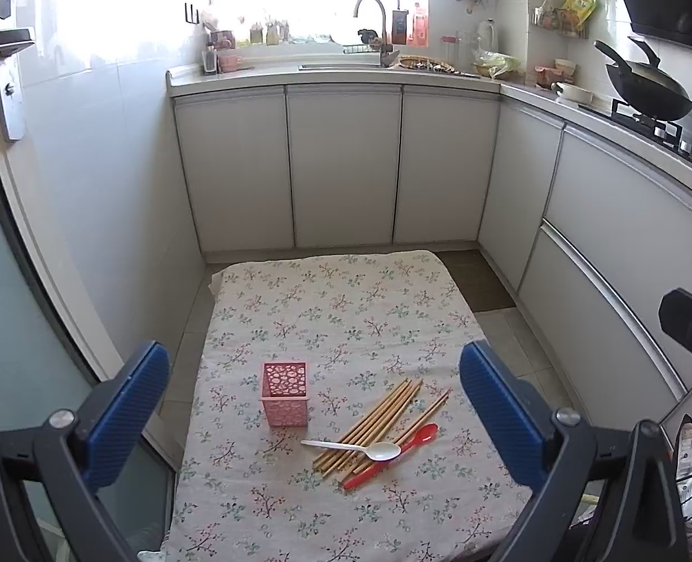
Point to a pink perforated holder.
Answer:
(285, 392)

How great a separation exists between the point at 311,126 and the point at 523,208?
2.524 feet

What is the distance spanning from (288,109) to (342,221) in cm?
46.3

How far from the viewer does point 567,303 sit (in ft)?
2.84

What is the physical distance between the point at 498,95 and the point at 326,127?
645mm

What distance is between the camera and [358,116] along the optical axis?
1.05 meters

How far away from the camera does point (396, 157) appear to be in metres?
1.16

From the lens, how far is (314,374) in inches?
24.72

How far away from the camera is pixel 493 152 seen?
1180 mm

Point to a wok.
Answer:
[648, 92]

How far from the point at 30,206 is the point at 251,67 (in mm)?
1351

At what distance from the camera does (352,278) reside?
0.85m

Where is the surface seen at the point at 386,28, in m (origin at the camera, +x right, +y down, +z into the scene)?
(0.204, -1.075, 1.204)

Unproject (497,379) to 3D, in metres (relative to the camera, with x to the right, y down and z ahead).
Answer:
(0.039, 0.026, 0.082)

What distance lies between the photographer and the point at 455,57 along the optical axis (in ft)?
4.41

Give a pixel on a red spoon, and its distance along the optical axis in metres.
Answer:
(424, 434), 0.523 metres

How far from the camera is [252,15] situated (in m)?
1.20

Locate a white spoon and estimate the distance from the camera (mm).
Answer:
[383, 452], 487 mm

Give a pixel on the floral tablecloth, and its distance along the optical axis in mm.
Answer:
(329, 309), 768 mm

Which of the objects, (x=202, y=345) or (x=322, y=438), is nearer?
(x=322, y=438)

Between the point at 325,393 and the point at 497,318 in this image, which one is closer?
the point at 325,393

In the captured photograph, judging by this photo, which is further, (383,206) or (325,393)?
(383,206)
